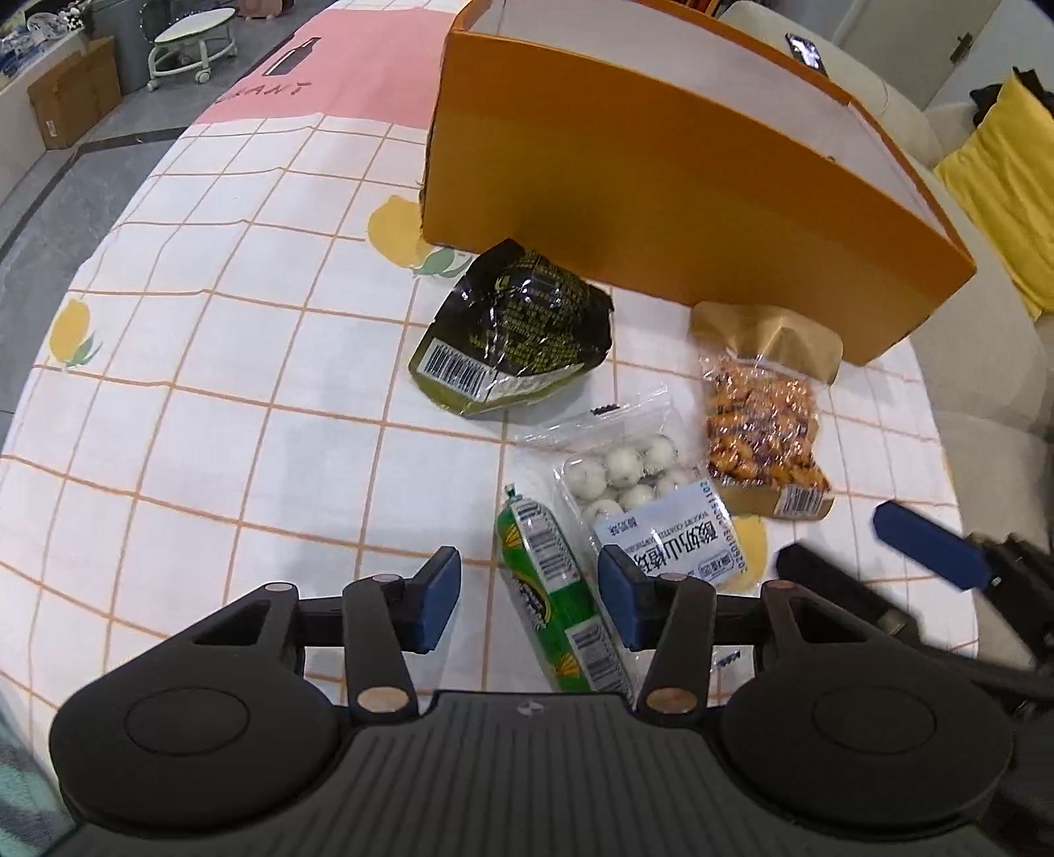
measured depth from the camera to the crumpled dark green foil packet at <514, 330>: 7.3 inches
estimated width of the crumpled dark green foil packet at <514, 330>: 2.3 inches
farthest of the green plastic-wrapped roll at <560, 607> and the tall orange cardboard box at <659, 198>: the tall orange cardboard box
